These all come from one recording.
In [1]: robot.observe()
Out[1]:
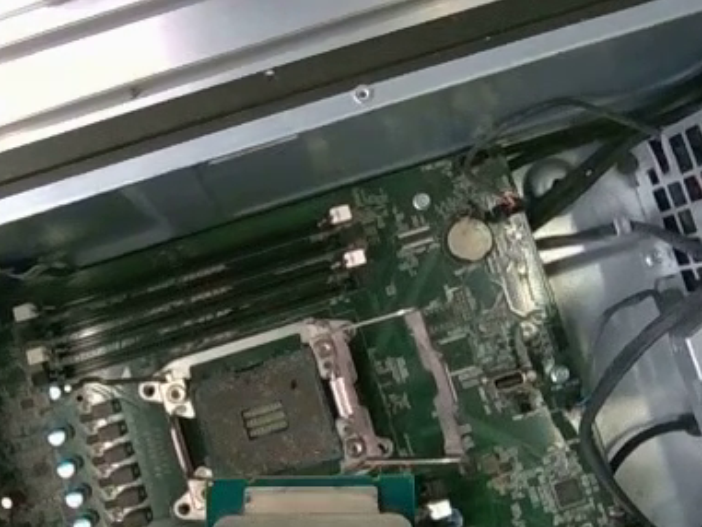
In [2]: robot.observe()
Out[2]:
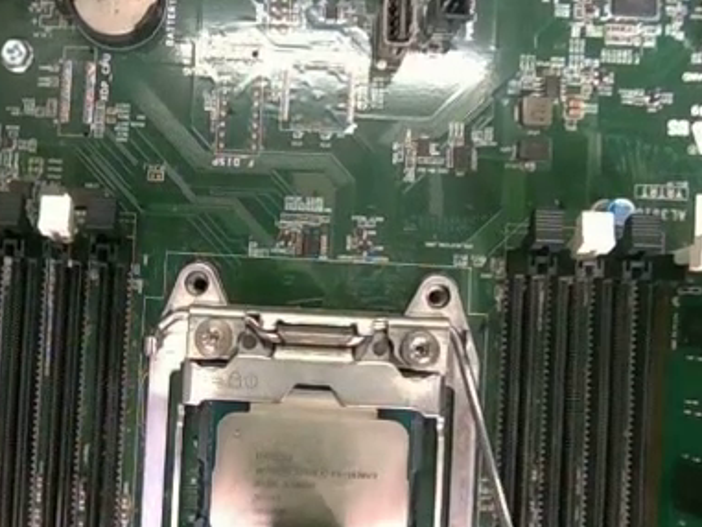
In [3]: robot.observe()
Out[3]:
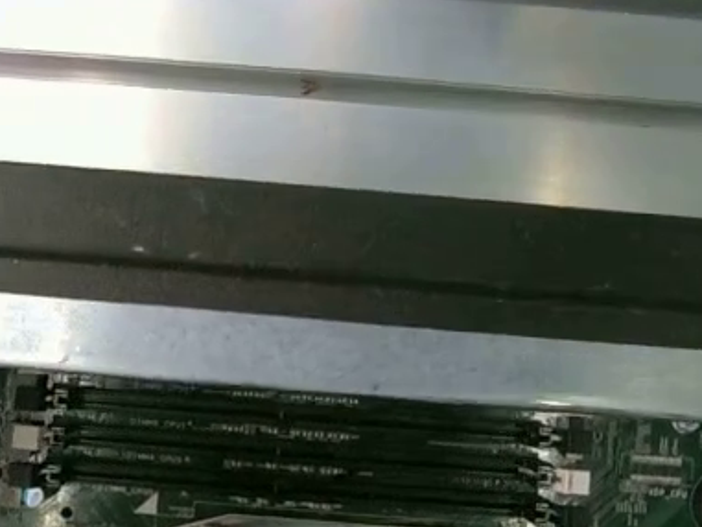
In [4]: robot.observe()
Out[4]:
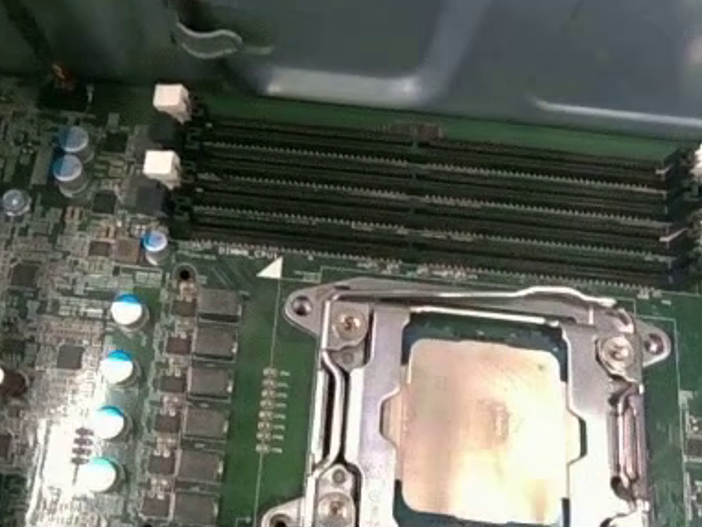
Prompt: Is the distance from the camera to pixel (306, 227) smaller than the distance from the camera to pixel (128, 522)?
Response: no

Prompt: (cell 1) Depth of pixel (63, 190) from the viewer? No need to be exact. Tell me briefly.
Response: 0.19m or so.

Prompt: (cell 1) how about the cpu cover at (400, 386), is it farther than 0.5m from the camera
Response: no

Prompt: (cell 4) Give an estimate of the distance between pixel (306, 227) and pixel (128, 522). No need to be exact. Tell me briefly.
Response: I'd say 0.09m.

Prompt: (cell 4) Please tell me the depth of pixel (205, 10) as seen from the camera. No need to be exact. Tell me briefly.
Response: About 0.19m.

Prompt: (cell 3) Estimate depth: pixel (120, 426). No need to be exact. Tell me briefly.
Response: Depth: 0.20m.

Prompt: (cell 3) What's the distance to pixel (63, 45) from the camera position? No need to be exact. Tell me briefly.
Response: The depth is 0.24m.

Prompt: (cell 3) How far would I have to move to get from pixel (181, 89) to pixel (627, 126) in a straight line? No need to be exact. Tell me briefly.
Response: Around 0.15m, point to point.

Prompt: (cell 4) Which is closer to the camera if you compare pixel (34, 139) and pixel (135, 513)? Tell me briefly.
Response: I'd say pixel (135, 513).

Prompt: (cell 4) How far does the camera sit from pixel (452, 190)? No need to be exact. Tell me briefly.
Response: It's about 0.21m away.

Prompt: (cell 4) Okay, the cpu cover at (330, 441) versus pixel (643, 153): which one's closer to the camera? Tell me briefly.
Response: It's the cpu cover at (330, 441).

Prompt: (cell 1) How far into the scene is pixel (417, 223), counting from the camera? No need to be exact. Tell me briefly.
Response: Pixel (417, 223) sits about 0.35m away.

